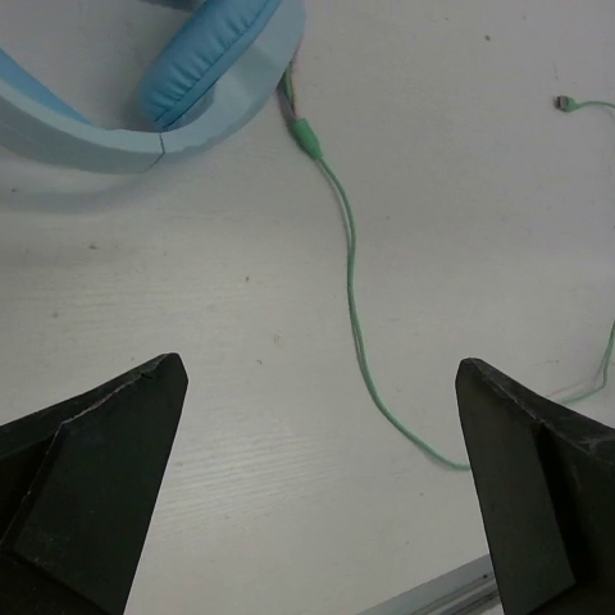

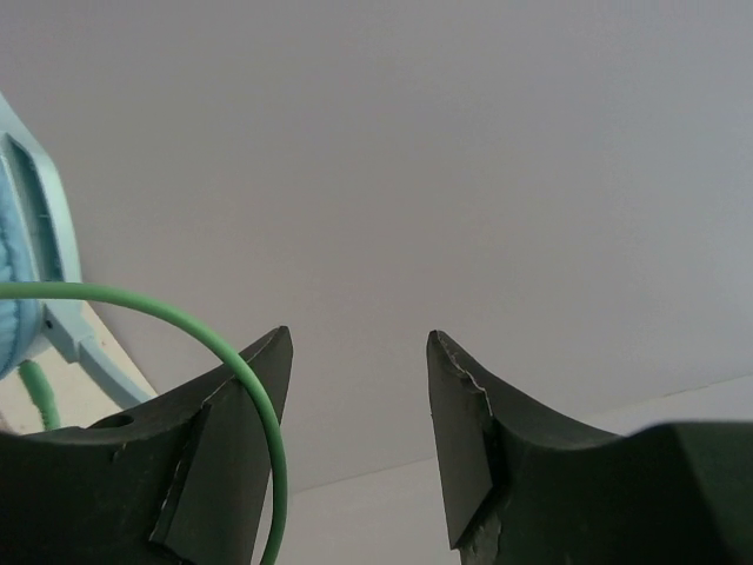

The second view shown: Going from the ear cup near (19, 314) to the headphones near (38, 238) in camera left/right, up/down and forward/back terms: 0.001 meters to the right, 0.027 meters up and 0.008 meters forward.
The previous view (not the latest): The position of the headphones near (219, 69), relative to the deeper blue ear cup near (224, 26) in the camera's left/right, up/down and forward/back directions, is 0.004 meters to the left, 0.018 meters down and 0.006 meters forward.
